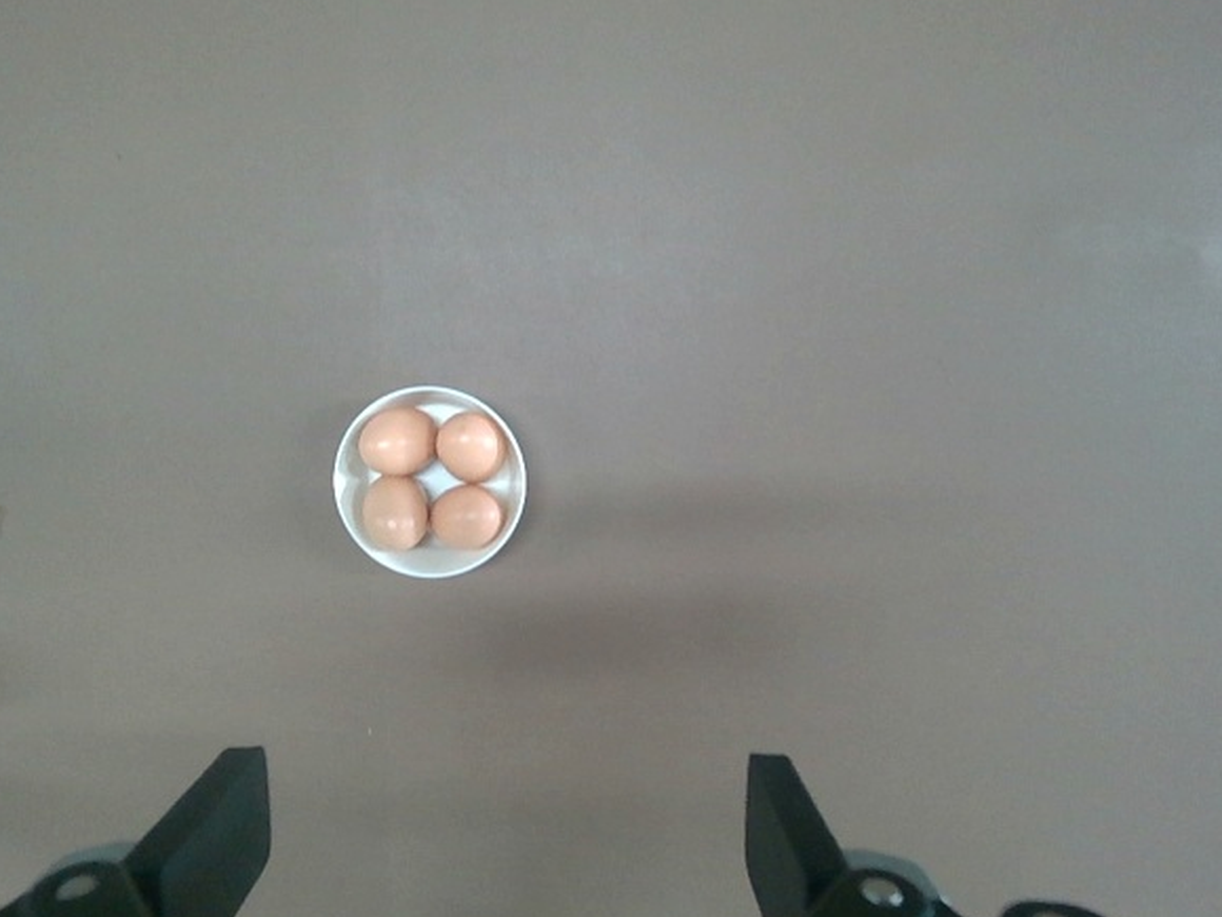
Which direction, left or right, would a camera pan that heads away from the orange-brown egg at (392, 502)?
Right
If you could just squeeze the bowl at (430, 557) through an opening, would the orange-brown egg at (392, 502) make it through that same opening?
Yes
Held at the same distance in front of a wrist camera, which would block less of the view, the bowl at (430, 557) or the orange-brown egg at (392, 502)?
The orange-brown egg
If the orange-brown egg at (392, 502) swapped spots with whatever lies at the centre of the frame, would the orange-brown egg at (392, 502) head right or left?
Right
